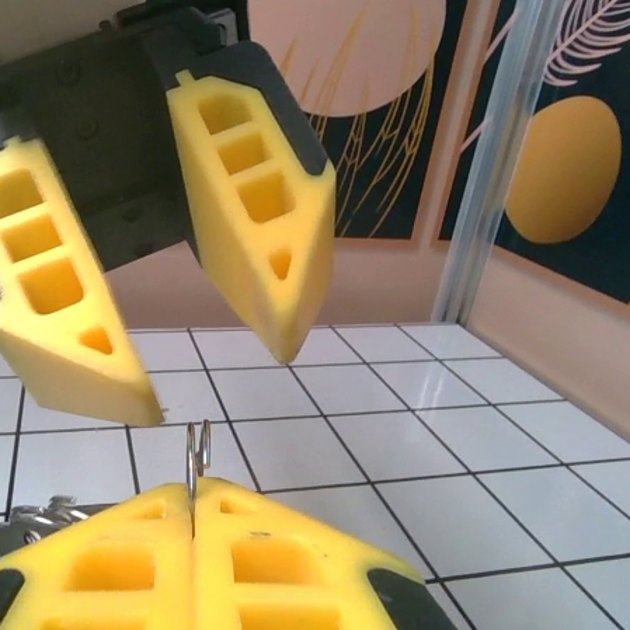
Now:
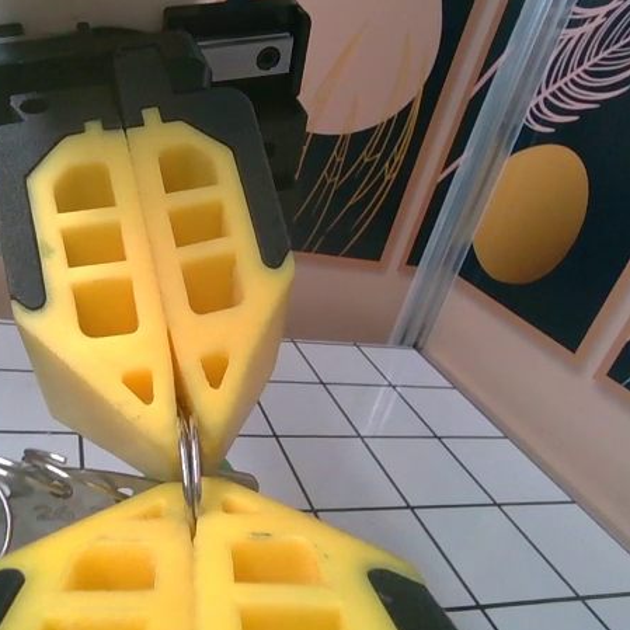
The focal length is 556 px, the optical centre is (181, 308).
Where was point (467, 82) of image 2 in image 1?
[480, 46]
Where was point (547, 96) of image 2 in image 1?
[564, 49]
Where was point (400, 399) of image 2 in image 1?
[449, 372]
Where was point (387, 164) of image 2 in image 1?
[407, 140]
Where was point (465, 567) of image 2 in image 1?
[538, 526]
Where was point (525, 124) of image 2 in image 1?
[544, 81]
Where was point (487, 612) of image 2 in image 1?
[568, 569]
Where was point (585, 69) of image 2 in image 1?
[601, 15]
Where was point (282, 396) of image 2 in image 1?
[326, 378]
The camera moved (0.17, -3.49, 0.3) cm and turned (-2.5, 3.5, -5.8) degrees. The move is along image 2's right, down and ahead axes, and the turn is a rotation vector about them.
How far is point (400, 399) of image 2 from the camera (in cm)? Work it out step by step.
In image 1: (449, 372)
Lens distortion: small
Corrected for the turn = (449, 372) rotated by (2.5, -3.5, 5.8) degrees = (401, 370)
Disparity in y = 370 - 399 = -29 px
Pixels from centre = 370 - 308 = 62 px
Depth = (focal length * move down - pixels from centre * move ahead) / disparity = (556 * (-3.49) - 62 * 0.3) / (-29) = (-1940.44 - 18.6) / (-29) = -1959.04 / (-29) = 67.6 cm
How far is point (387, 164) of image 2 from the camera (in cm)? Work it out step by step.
In image 1: (407, 140)
Lens distortion: small
Corrected for the turn = (407, 140) rotated by (2.5, -3.5, 5.8) degrees = (388, 139)
Disparity in y = 139 - 164 = -25 px
Pixels from centre = 139 - 308 = -169 px
Depth = (focal length * move down - pixels from centre * move ahead) / disparity = (556 * (-3.49) - (-169) * 0.3) / (-25) = (-1940.44 - (-50.7)) / (-25) = -1889.74 / (-25) = 75.6 cm
